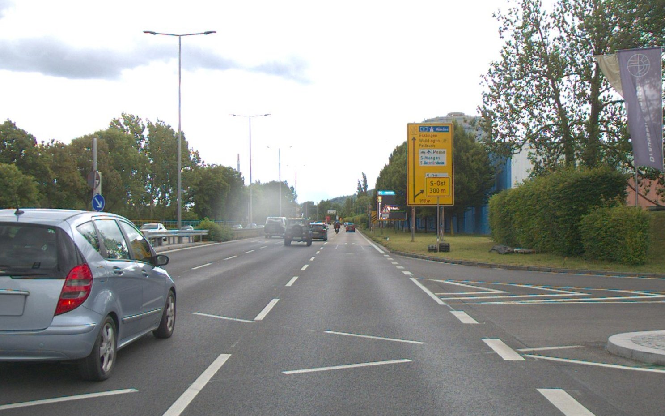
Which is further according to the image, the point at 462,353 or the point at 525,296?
the point at 525,296

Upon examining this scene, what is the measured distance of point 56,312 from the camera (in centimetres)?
594

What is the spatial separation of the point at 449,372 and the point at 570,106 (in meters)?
40.2

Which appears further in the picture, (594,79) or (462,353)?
(594,79)

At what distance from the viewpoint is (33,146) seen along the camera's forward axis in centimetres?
7311

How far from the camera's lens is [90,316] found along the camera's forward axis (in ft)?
20.8

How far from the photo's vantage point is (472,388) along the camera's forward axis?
6993 mm

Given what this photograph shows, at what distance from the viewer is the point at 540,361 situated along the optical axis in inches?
329

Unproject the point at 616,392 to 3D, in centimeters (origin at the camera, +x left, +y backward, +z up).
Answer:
(-284, -707, -175)

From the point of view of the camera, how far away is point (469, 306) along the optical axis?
44.6 ft

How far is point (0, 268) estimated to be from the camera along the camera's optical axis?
237 inches

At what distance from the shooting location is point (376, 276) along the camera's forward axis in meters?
20.8

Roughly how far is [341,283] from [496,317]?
679 centimetres

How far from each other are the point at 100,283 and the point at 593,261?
21.8 m

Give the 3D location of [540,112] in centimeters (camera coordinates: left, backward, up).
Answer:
(-1322, -4537, 580)

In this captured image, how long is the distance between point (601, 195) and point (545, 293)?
12603 millimetres

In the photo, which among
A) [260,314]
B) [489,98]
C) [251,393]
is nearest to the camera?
[251,393]

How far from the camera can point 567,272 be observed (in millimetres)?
23062

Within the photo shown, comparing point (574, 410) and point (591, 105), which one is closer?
point (574, 410)

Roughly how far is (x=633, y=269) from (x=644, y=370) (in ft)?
50.3

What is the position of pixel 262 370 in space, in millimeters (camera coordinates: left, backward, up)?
(742, -7714, -1644)

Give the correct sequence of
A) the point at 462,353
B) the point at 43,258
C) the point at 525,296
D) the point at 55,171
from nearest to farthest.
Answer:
the point at 43,258 < the point at 462,353 < the point at 525,296 < the point at 55,171

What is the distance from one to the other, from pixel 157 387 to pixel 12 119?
7357 centimetres
